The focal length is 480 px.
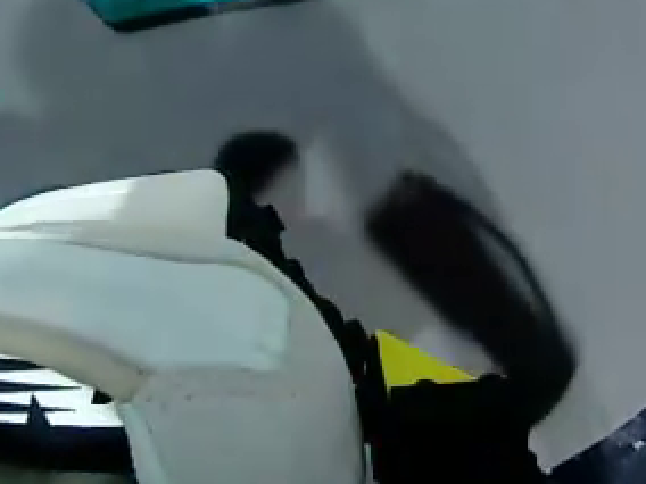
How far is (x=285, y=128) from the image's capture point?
0.382m

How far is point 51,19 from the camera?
32.0 cm

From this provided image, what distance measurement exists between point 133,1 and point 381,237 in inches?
10.97

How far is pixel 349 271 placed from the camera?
41.9 cm

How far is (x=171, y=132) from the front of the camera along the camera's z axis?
36.4cm

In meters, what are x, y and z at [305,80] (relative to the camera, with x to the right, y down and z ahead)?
(-0.014, -0.131, 0.377)

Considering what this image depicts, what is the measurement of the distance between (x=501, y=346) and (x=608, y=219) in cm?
18.7

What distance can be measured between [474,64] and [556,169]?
0.459ft

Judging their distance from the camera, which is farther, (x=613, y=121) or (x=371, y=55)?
(x=613, y=121)

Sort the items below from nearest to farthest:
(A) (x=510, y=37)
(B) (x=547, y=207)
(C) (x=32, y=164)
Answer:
(C) (x=32, y=164) → (A) (x=510, y=37) → (B) (x=547, y=207)

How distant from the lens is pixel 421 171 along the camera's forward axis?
1.359 feet

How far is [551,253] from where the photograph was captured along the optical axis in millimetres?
464

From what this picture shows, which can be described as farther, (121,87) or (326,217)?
(326,217)

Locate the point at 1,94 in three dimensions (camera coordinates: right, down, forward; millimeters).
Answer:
(-271, -111, 324)

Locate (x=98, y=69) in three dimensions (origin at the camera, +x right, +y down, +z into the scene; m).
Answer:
(-0.182, -0.132, 0.340)

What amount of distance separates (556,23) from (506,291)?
0.280m

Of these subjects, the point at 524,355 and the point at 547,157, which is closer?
the point at 547,157

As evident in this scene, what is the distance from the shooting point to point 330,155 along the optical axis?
15.53 inches

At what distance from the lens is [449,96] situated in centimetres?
40.5

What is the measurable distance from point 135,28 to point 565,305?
50.4 centimetres

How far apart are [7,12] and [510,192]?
0.487 meters

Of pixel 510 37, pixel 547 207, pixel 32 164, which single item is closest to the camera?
pixel 32 164

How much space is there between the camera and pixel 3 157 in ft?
1.105
